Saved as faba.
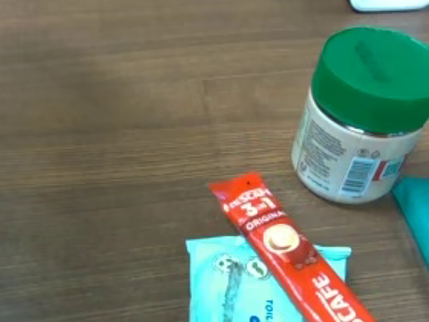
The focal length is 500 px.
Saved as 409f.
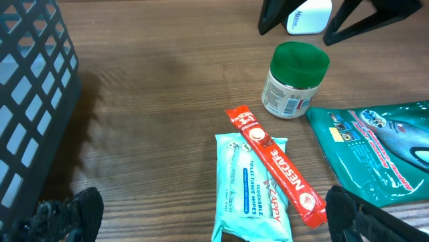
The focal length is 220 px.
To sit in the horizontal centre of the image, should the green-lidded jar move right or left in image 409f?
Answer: left
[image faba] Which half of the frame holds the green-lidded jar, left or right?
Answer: right
